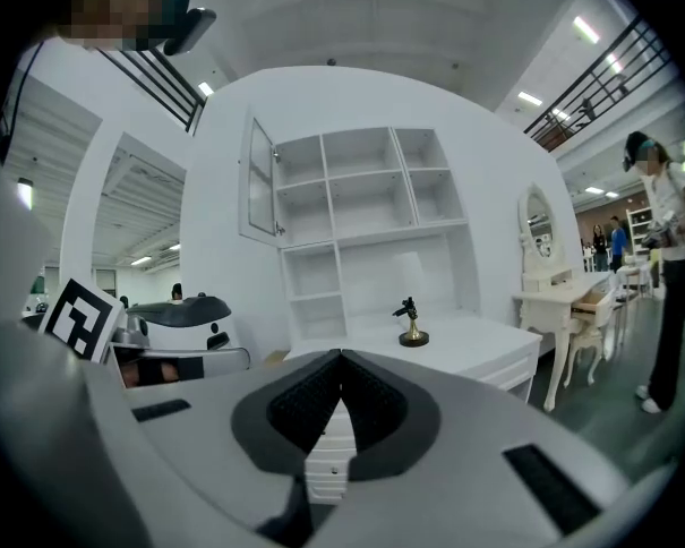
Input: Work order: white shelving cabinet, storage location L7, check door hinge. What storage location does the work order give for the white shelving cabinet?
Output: Location L7
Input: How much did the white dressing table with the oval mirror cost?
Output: Can't tell from the photo.
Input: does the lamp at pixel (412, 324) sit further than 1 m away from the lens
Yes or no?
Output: No
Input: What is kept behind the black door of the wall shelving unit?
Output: The open door on the shelving unit is white with a glass panel, not black.
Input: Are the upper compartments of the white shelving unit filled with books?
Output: No, the upper compartments look empty.
